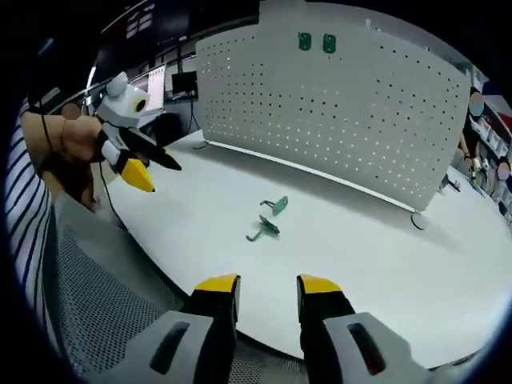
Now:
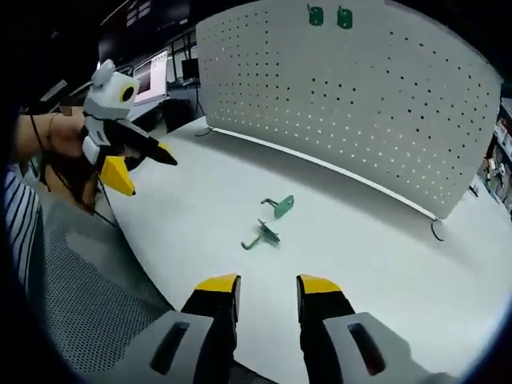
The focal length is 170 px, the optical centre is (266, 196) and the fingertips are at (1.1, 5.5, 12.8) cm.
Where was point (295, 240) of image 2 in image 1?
[292, 236]
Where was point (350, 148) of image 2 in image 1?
[333, 155]
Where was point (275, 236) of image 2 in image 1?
[275, 228]
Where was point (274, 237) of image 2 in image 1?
[275, 229]
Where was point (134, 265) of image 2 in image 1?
[143, 261]
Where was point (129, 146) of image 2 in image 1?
[140, 153]
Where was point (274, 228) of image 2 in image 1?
[274, 222]
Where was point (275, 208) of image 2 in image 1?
[273, 208]
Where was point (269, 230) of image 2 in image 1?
[270, 223]
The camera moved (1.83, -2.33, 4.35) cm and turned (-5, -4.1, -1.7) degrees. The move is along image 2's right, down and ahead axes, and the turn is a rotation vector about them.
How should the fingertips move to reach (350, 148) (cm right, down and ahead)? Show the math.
Match in image 1: (333, 155)
Lens distortion: too large to triangulate
Depth by eye ≈ 29.2 cm
Right of the camera ≈ 16.4 cm
Down from the camera ≈ -9.4 cm
Offset = (right, down, depth) − fingertips = (16.4, -9.4, 29.2) − (1.1, 5.5, 12.8) = (15.3, -14.9, 16.4) cm
Between the fingers? no
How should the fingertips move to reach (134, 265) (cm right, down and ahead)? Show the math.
Match in image 1: (143, 261)
Lens distortion: too large to triangulate
Depth by eye ≈ 19.0 cm
Right of the camera ≈ -20.9 cm
Down from the camera ≈ 10.9 cm
Offset = (right, down, depth) − fingertips = (-20.9, 10.9, 19.0) − (1.1, 5.5, 12.8) = (-22.0, 5.4, 6.2) cm
Between the fingers? no
